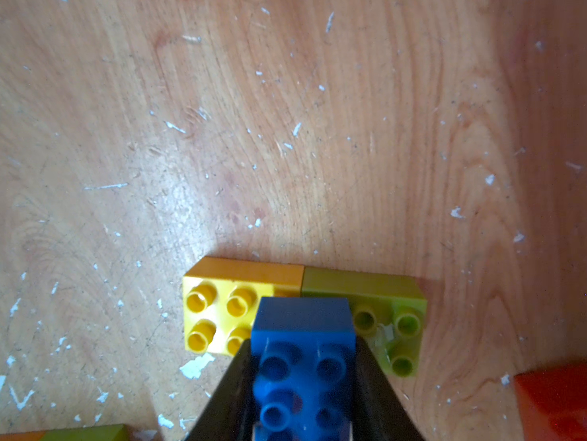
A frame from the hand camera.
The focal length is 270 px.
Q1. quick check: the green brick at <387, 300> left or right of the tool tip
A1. right

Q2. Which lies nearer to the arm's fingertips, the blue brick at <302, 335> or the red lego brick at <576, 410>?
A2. the blue brick

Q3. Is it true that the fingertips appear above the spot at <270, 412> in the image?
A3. yes

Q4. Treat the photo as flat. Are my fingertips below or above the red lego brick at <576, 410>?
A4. above

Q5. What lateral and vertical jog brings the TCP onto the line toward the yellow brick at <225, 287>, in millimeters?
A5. 33 millimetres to the left and 10 millimetres up

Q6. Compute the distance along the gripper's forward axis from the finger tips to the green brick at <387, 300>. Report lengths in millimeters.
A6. approximately 16 millimetres

